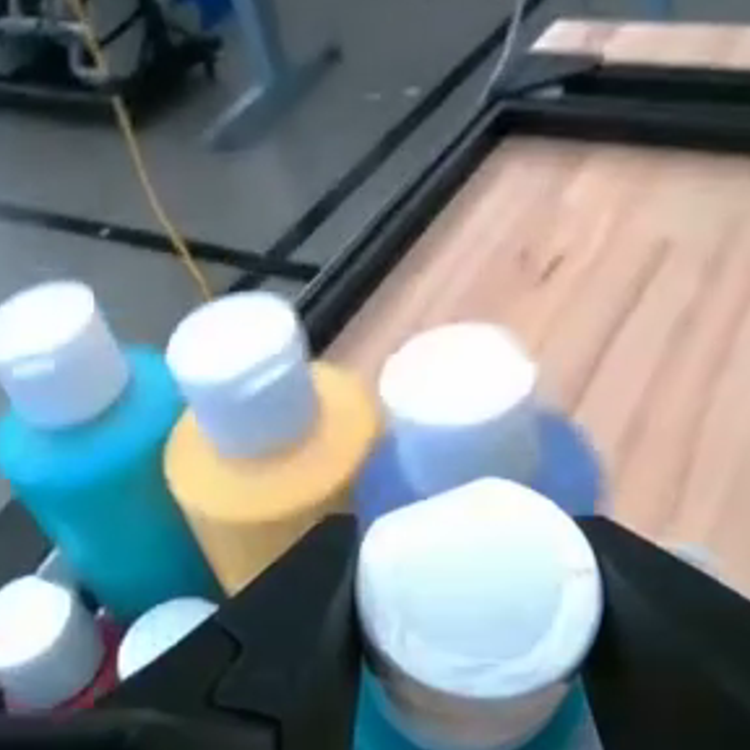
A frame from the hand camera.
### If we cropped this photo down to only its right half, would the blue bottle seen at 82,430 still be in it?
No.

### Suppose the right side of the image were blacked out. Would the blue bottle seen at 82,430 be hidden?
No.

